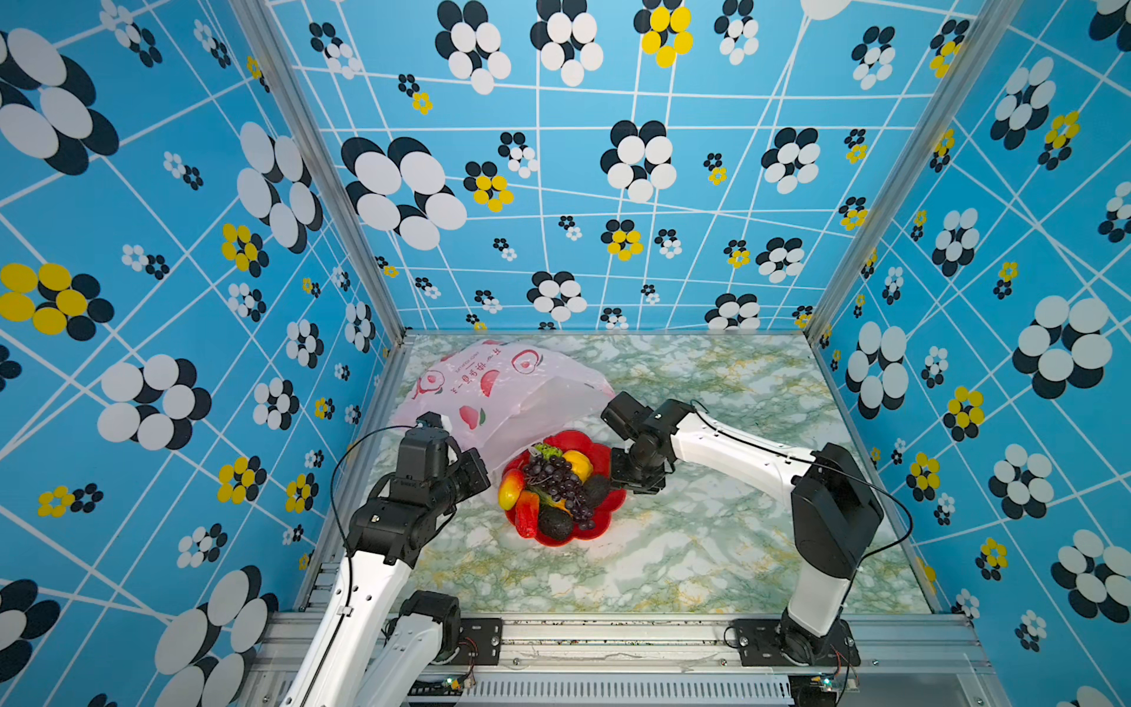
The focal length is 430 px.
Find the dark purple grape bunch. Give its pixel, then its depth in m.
(553, 473), 0.849 m
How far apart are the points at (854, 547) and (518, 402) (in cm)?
61.4
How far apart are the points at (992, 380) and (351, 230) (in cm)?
128.4
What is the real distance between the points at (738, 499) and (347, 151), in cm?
108.4
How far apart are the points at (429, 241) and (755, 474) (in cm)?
88.8
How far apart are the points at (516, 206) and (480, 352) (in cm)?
34.4
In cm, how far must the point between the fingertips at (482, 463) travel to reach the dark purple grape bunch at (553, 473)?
15.1
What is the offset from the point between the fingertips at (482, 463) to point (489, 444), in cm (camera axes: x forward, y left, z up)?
10.4, 0.8, 1.6
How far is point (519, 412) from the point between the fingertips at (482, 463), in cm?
15.6
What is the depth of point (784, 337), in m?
1.221
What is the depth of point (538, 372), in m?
0.942
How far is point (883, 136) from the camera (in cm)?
86.0
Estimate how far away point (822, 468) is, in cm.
51.8
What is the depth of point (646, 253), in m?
1.086
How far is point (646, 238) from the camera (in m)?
1.050
